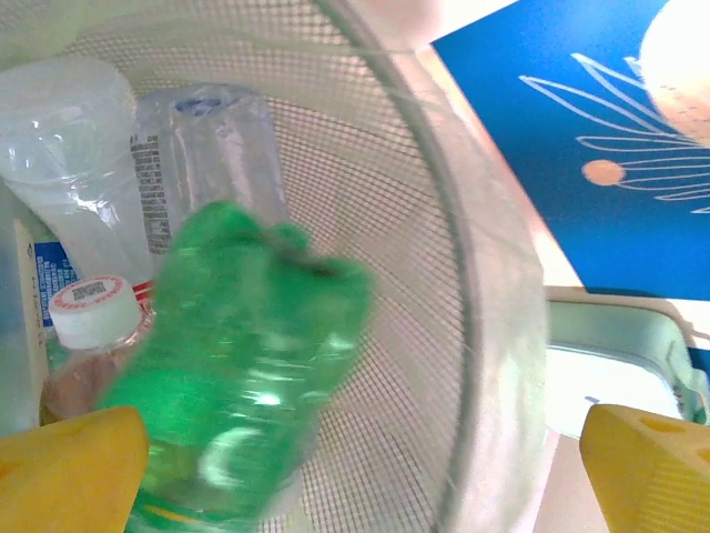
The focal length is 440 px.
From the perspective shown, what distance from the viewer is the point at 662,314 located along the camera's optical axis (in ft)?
1.823

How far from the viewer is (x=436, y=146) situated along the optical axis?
15.3 cm

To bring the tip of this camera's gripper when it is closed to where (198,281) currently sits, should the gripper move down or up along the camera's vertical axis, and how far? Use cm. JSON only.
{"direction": "up", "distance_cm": 3.0}

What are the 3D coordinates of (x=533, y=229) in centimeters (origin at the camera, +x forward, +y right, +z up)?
(54.7, 22.3, 4.6)

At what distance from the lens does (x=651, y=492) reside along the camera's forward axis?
0.073 metres

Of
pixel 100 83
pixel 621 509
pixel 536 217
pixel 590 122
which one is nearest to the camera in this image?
pixel 621 509

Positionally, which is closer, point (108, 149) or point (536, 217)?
point (108, 149)

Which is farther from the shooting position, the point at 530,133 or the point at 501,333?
the point at 530,133

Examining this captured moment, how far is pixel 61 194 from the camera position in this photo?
0.161 metres

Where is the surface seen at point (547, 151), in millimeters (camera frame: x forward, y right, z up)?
(430, 190, 113)

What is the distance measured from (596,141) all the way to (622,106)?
0.145 ft

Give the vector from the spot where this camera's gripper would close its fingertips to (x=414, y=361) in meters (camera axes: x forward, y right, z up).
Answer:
(0.089, 0.023, -0.005)

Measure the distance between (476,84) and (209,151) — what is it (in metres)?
0.316

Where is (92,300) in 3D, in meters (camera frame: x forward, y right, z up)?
(0.163, -0.099, -0.013)

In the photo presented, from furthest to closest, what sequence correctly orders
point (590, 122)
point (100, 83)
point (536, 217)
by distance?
point (536, 217) > point (590, 122) > point (100, 83)

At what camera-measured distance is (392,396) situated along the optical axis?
0.188 meters

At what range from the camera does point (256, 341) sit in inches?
4.82

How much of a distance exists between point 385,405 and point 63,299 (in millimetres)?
134

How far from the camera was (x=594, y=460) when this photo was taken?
8.9cm

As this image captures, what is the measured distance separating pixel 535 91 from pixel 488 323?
29.3cm

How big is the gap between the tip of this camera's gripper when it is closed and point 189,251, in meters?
0.073

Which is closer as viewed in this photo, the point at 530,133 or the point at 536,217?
the point at 530,133

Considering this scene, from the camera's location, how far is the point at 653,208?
42.7 centimetres

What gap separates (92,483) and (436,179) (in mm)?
131

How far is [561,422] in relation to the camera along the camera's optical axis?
2.411 ft

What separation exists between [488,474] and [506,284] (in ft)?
0.241

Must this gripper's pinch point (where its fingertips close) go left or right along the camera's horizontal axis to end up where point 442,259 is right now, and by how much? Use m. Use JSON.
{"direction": "right", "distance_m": 0.032}
